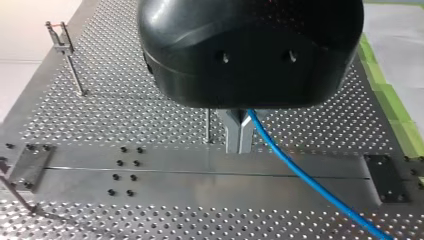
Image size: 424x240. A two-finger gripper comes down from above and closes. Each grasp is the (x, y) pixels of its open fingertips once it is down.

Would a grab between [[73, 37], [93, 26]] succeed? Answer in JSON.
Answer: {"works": false, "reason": "finger_hits_object"}

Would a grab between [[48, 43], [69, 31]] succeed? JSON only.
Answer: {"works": true}

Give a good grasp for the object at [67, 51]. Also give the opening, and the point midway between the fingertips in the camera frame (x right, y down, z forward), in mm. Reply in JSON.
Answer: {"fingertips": [[49, 43], [69, 32]], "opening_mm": 47, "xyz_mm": [-292, -171, 571]}

